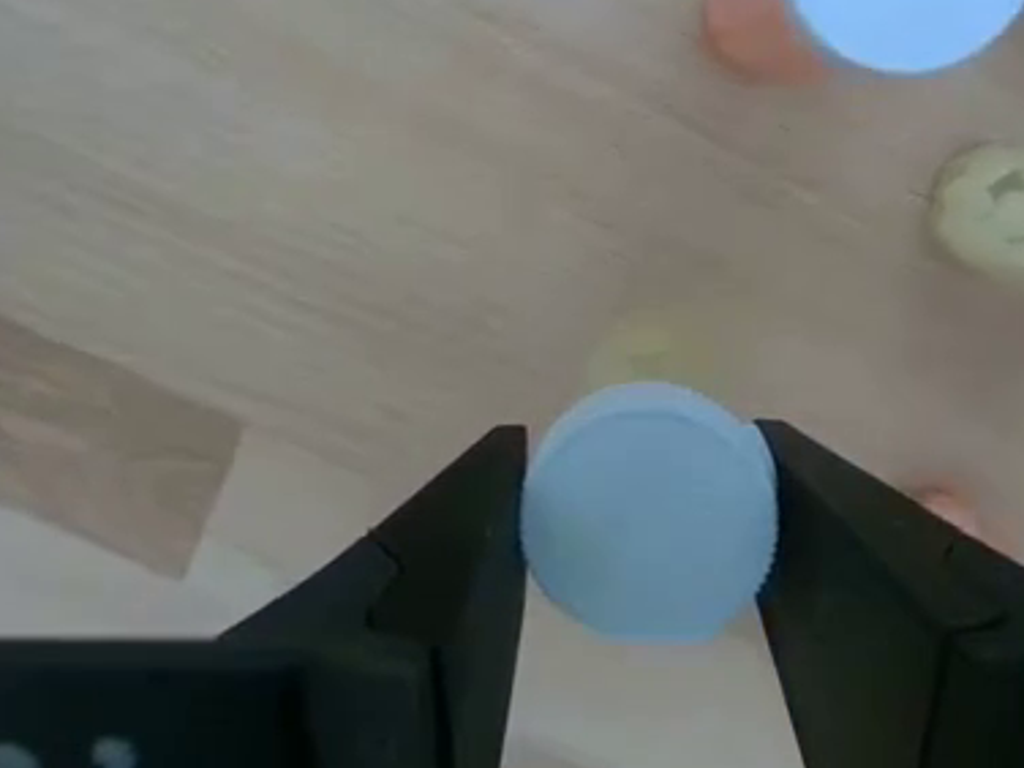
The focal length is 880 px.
The width of the white-capped bottle is 1.0 inches.
The depth at the white-capped bottle is 3.4 inches.
